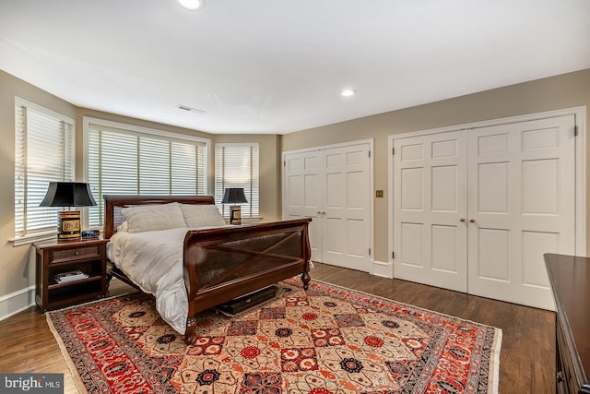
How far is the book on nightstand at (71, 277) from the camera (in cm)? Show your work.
Edges: (54, 280), (87, 274)
Physical span ≈ 35.8 cm
Span in pixels = √((87 - 54)² + (280 - 274)²) = 34 px
Focal length ≈ 280 px
Distance = focal length · physical span / span in pixels = 280 · 35.8 / 34 = 294.8 cm
